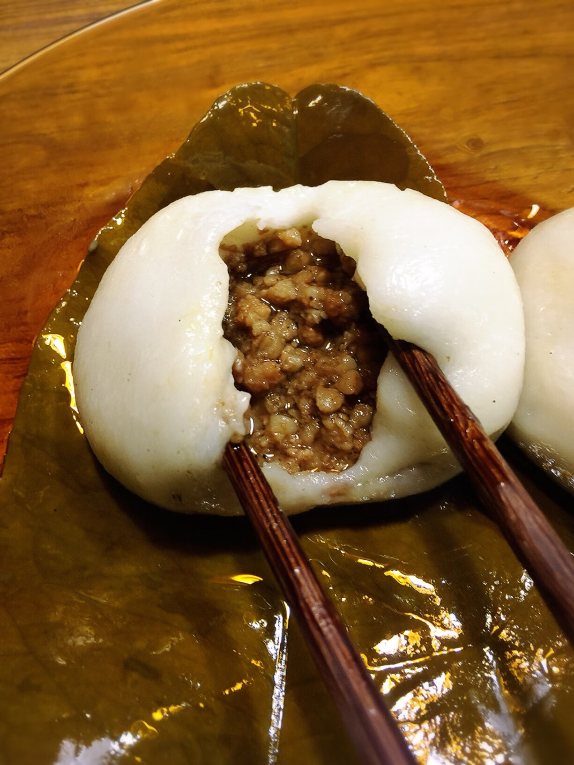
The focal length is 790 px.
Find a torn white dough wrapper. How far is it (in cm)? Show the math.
Position in the image: (190, 356)
Edge pixels: (77, 383), (517, 298)
Size in pixels = sqrt((517 - 77)^2 + (383 - 298)^2) = 448 px
Real size: about 7.0 cm
Distance from the camera = focal length * real size / size in pixels = 790 * 7.0 / 448 = 12.3 cm
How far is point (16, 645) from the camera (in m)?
0.119
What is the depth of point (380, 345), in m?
0.128
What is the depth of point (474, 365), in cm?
12.2
